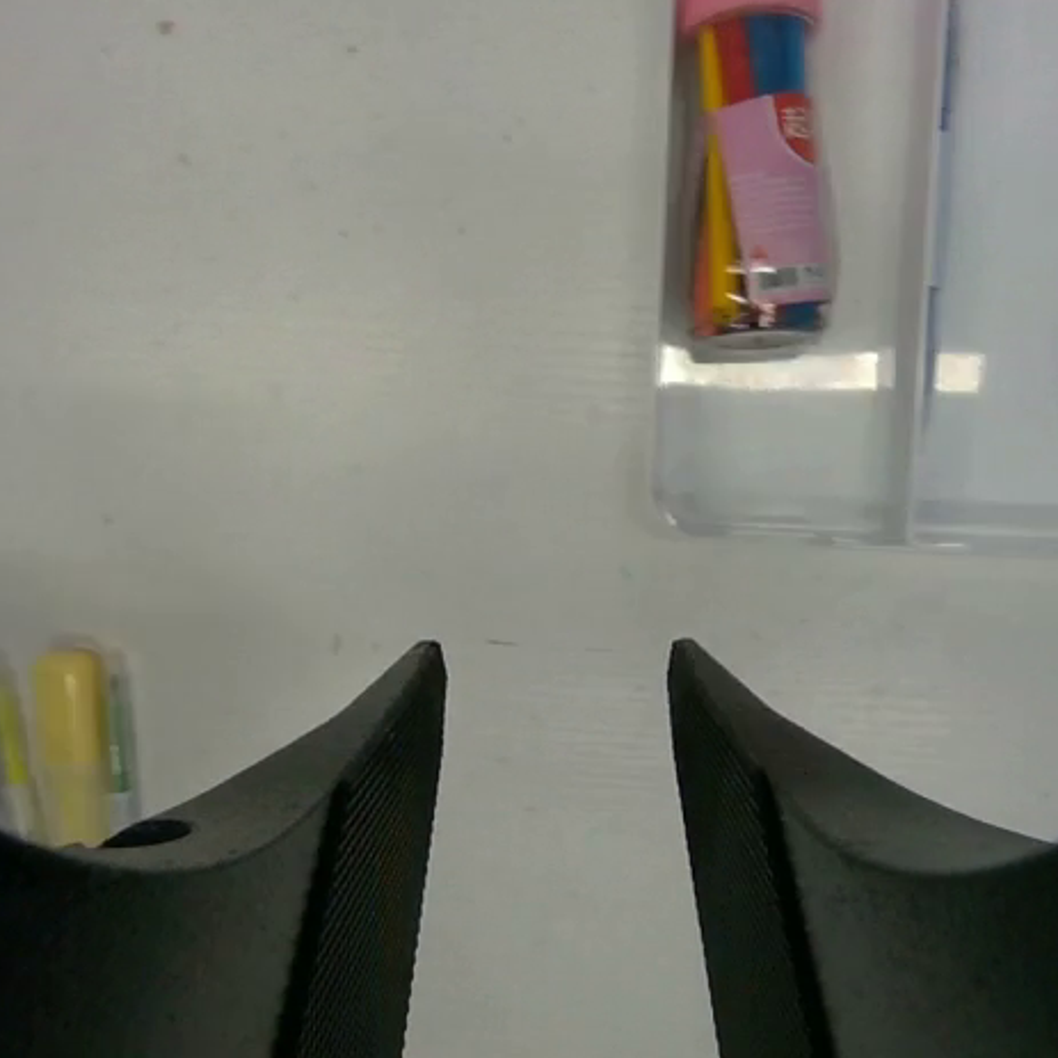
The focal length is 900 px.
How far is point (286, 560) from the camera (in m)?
0.334
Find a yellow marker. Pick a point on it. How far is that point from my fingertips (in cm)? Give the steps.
Where the fingertips would meet: at (558, 641), depth: about 14.9 cm
Yellow marker: at (69, 677), depth: about 33.5 cm
Ahead = object depth - fingertip depth = 33.5 - 14.9 = 18.6 cm
Right of the fingertips: about -18.5 cm
Down from the fingertips: about 3.6 cm
Straight-line distance = sqrt(ahead^2 + right^2 + down^2) = sqrt(18.6^2 + (-18.5)^2 + 3.6^2) = 26.5 cm
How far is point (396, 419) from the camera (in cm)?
32.2
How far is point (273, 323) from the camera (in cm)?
32.5
